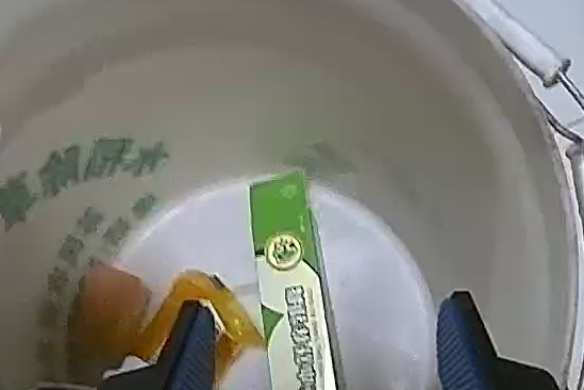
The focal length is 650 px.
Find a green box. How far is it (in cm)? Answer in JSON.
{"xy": [304, 309], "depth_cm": 33.5}
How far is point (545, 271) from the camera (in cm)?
16.6
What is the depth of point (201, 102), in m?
0.311
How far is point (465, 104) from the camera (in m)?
0.201
